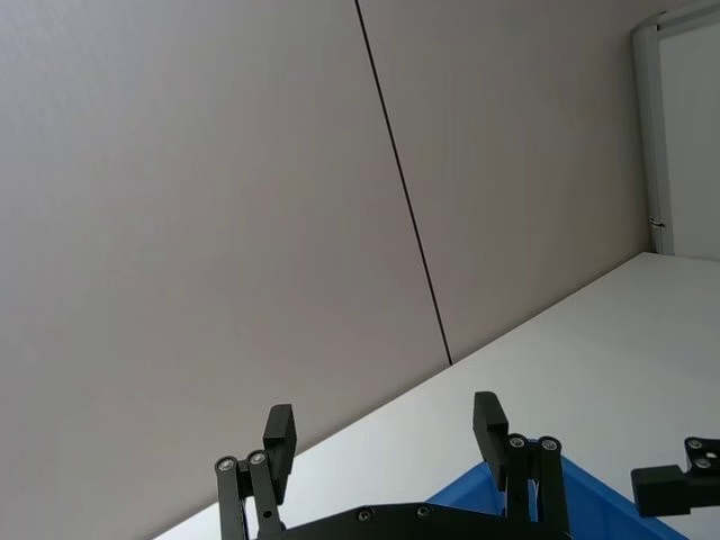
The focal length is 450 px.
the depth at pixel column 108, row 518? 423 millimetres
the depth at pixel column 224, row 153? 434 millimetres
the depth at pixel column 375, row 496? 429 millimetres
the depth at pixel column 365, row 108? 494 millimetres
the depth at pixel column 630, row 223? 725 millimetres
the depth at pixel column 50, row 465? 397 millimetres
